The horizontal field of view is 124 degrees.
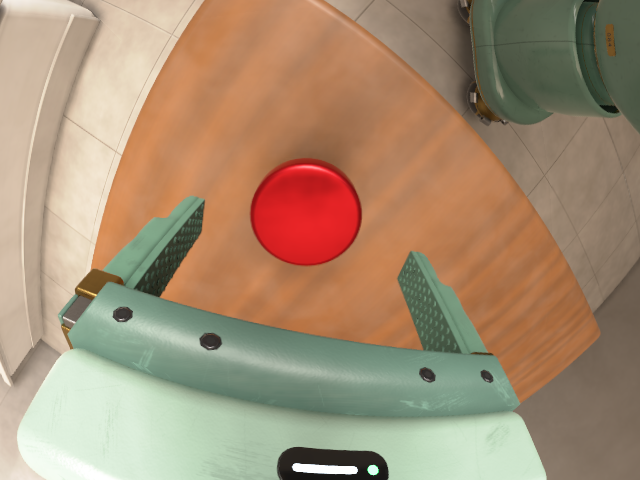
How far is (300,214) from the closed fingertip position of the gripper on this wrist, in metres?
0.03

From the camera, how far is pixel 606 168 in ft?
3.24

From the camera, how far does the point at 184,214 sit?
12.1cm

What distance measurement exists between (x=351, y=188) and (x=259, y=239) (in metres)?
0.07

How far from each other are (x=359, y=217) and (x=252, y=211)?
65mm

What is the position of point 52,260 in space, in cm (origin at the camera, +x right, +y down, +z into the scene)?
(-149.8, 11.5, 117.0)

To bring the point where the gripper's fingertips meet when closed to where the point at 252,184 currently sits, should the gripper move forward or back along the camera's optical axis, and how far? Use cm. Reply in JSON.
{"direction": "forward", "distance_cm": 8.0}

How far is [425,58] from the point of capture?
2.699ft

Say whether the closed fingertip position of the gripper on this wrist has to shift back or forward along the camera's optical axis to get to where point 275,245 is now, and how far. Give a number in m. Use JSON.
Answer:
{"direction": "forward", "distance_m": 0.034}

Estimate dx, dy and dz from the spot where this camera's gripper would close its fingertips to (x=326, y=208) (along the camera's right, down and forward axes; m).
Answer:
(0.010, -0.019, 0.022)

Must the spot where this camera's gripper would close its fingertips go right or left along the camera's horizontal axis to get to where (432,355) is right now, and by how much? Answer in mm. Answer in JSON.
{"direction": "right", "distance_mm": 36}

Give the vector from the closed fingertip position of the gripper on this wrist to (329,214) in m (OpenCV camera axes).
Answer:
(0.012, -0.016, 0.024)

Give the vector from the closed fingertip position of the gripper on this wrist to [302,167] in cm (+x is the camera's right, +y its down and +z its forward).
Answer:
(-0.3, -4.2, 1.0)

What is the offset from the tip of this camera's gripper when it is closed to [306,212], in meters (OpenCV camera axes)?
(-0.001, -0.017, 0.023)

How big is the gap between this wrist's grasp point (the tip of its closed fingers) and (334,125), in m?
0.11

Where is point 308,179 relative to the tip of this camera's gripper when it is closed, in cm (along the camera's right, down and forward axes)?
(0.0, -3.5, 1.3)

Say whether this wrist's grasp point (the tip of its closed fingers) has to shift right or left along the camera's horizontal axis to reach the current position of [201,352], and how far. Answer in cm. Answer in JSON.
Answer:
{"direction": "left", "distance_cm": 1.7}

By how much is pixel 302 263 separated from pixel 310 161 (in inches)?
2.62

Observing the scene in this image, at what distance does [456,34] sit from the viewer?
2.533 feet

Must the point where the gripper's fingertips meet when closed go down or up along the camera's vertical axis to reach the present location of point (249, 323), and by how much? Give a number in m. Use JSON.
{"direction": "down", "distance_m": 0.018}
